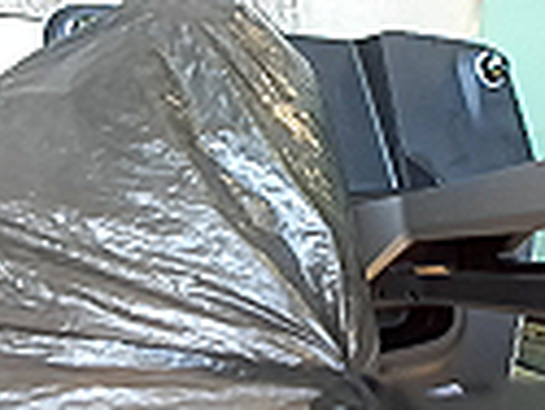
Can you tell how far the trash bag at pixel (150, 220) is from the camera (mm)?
131 mm.
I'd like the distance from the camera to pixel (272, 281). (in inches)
4.8 in.
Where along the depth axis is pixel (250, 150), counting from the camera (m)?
0.147 m.
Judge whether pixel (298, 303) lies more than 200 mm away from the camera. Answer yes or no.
No.
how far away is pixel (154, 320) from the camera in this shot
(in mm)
119 mm.
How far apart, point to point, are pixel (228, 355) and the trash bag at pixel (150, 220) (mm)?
50 mm.
